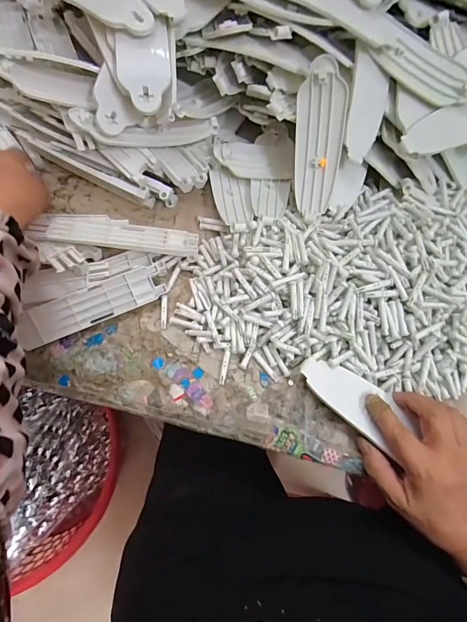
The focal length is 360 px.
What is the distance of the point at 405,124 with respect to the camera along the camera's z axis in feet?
1.337

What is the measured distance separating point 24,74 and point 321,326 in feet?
1.352

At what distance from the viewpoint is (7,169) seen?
1.226 ft

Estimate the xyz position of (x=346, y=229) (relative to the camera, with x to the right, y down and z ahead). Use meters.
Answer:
(0.124, -0.090, 0.393)

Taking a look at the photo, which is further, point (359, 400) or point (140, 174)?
point (140, 174)

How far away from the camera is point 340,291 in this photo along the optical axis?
36.6 centimetres

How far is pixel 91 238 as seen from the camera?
15.66 inches

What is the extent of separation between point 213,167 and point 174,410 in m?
0.303

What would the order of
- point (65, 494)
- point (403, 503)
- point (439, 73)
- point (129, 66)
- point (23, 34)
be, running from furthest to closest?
point (65, 494), point (23, 34), point (439, 73), point (129, 66), point (403, 503)

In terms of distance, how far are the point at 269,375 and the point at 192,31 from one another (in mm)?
384

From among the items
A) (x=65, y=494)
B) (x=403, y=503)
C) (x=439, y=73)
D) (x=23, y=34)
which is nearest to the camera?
(x=403, y=503)

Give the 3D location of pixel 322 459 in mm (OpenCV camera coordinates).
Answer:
(89, 149, 357)

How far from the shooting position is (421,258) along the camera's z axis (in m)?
0.366

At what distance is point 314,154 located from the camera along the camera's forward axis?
402mm

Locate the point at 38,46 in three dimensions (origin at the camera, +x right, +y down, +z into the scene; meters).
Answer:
(-0.234, -0.317, 0.427)

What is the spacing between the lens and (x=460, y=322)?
36.3 cm

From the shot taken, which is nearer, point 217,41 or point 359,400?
point 359,400

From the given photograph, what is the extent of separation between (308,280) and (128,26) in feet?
1.006

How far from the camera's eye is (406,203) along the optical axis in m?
0.420

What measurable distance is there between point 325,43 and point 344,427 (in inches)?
16.13

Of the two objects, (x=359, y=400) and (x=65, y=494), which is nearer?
(x=359, y=400)

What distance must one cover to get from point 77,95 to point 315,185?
287mm

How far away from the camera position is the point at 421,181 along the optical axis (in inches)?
16.98
